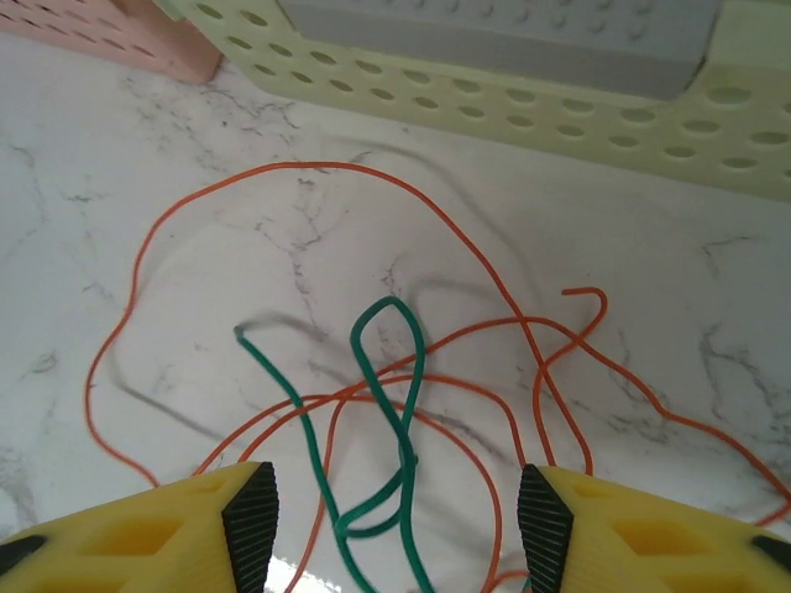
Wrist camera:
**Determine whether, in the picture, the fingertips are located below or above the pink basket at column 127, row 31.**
Below.

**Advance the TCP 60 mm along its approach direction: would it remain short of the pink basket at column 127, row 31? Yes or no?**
Yes.

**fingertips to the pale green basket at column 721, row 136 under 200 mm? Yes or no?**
Yes.

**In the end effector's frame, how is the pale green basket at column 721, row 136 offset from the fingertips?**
77 mm right, 57 mm up and 53 mm forward.

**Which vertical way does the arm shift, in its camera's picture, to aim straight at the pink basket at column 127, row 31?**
Up.

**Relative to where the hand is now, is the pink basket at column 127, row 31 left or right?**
Left.

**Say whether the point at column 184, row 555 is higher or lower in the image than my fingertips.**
Lower.

